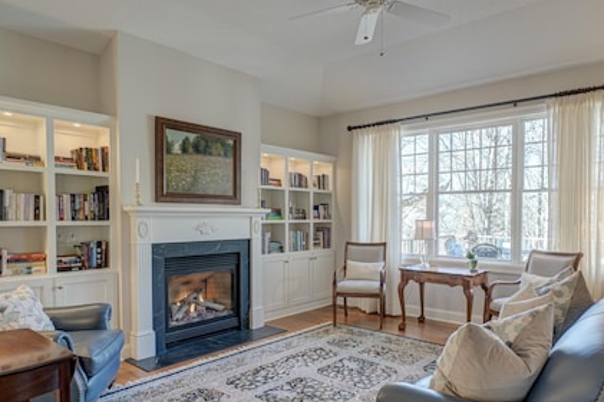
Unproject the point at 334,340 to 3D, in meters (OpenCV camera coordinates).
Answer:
(0.35, 1.45, 4.21)

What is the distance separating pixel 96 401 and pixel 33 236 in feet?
5.46

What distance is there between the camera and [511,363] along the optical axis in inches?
50.7

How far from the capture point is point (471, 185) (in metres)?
4.90

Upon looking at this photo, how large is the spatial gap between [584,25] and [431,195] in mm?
2377

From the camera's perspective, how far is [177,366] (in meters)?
3.66

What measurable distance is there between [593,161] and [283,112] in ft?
12.9

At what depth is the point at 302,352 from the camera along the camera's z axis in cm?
388

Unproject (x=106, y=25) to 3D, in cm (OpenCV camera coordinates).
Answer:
(-163, -149, 396)

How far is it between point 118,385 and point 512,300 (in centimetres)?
293

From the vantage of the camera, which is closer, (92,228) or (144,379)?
(144,379)

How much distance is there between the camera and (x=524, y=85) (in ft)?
14.5

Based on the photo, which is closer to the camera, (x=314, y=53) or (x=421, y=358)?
(x=421, y=358)

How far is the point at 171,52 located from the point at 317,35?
1.46 meters

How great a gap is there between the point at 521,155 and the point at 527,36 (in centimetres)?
123

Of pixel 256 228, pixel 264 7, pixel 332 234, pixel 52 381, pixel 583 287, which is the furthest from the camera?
pixel 332 234

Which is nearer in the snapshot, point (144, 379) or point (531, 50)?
point (144, 379)

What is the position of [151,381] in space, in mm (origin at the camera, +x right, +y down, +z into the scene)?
(-1163, 1422, 3345)

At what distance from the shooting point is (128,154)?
404 cm

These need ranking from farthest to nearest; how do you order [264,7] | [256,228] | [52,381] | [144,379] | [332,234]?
1. [332,234]
2. [256,228]
3. [264,7]
4. [144,379]
5. [52,381]

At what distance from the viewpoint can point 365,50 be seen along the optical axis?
4.95 m

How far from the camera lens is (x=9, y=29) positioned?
3924 millimetres

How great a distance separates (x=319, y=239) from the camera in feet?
20.0
